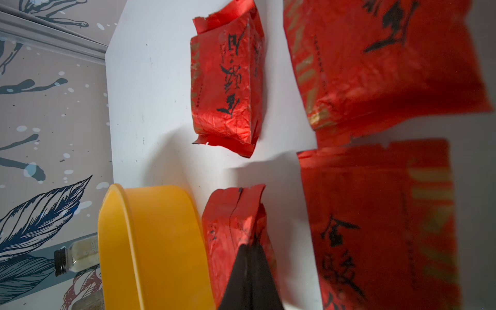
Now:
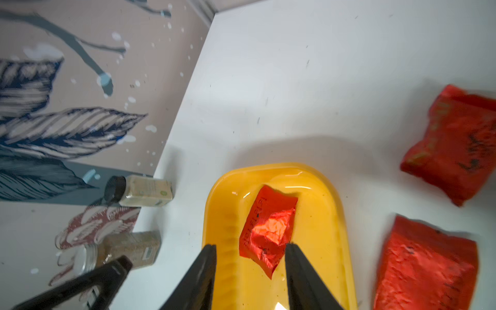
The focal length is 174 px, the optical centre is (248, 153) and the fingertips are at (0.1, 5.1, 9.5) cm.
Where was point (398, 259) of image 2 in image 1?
[210, 252]
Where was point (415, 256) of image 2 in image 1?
[218, 240]
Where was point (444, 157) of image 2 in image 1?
[206, 110]
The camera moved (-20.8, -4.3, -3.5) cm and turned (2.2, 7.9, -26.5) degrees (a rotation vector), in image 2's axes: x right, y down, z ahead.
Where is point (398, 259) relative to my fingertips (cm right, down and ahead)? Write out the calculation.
In image 1: (210, 252)
Lens distortion: small
With the camera's turn undone = (210, 252) rotated by (-2.2, -7.9, 26.5) degrees = (138, 231)
Shift in x = 138 − 398 = -260 px
Pixels from centre = 138 − 248 = -110 px
Depth = (focal length × move right − pixels from centre × move ahead) / shift = (174 × (-20.8) − (-110) × (-3.5)) / (-260) = (-3619.2 − 385) / (-260) = -4004.2 / (-260) = 15.4 cm
Right of the camera ≈ 13.3 cm
Down from the camera ≈ 8.8 cm
From the fingertips = (right, down, depth) − fingertips = (13.3, 8.8, 15.4) − (0.1, 5.1, 9.5) = (13.2, 3.7, 5.9) cm
If I closed now, would that point be between the fingertips? no
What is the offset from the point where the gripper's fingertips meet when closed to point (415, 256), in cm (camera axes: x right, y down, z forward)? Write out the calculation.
In image 1: (218, 240)
Lens distortion: small
With the camera's turn undone = (218, 240) rotated by (-2.2, -7.9, 26.5) degrees = (152, 223)
Shift in x = 152 − 415 = -263 px
Pixels from centre = 152 − 248 = -96 px
Depth = (focal length × move right − pixels from centre × move ahead) / shift = (174 × (-20.8) − (-96) × (-3.5)) / (-263) = (-3619.2 − 336) / (-263) = -3955.2 / (-263) = 15.0 cm
Right of the camera ≈ 14.4 cm
Down from the camera ≈ 8.3 cm
From the fingertips = (right, down, depth) − fingertips = (14.4, 8.3, 15.0) − (0.1, 5.1, 9.5) = (14.3, 3.2, 5.5) cm
If I closed now, would that point be between the fingertips? no
